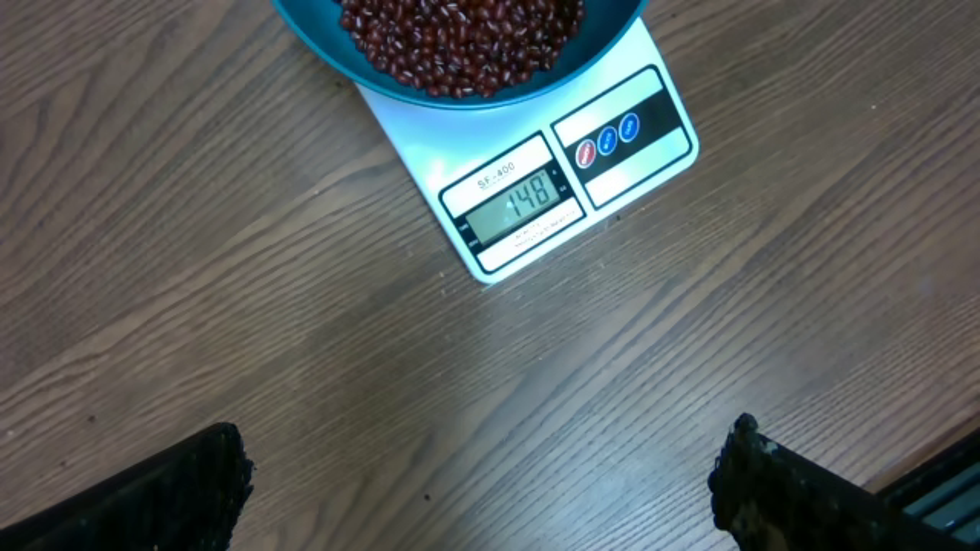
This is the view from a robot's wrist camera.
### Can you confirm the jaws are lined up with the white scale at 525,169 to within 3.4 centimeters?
Yes

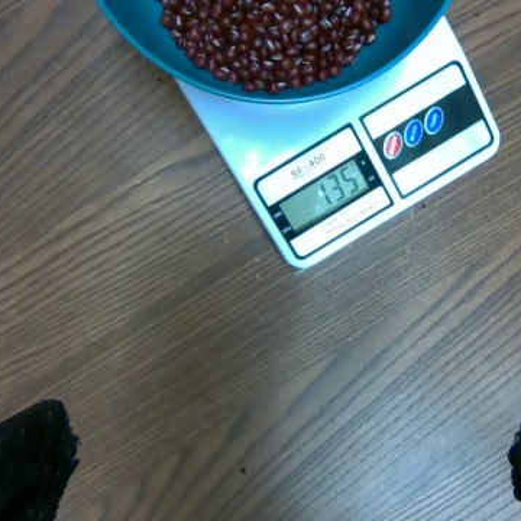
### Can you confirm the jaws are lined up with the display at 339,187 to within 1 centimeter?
No

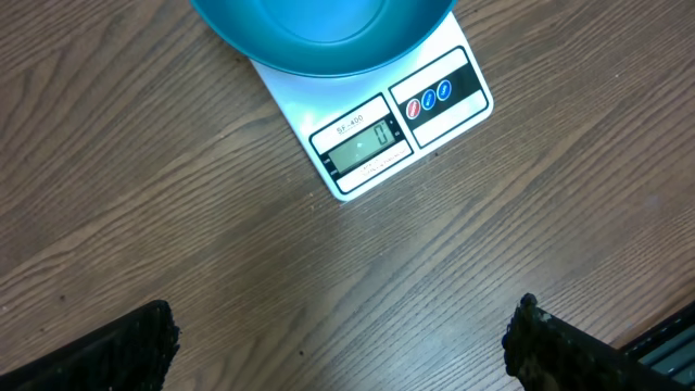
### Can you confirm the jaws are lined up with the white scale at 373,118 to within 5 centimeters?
Yes

